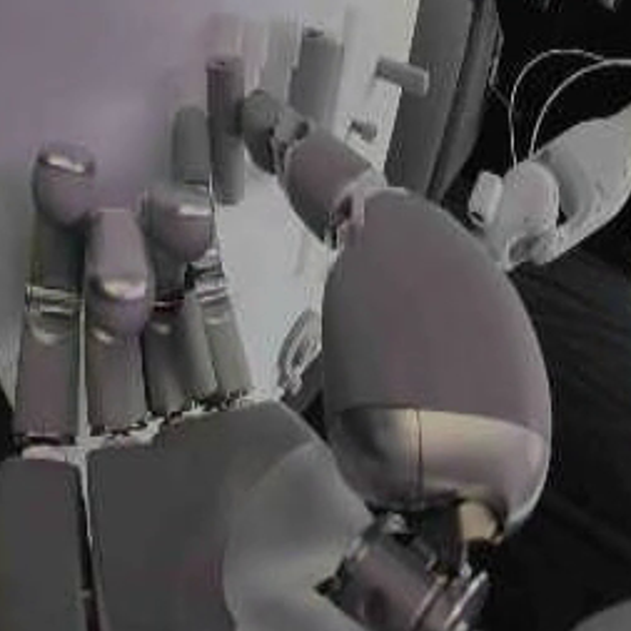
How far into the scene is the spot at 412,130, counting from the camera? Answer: 16.6 inches
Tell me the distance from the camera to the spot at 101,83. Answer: 3.3 inches
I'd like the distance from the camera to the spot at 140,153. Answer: 4.3 inches
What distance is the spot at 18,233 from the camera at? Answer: 3.3 inches
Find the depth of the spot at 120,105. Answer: 3.7 inches
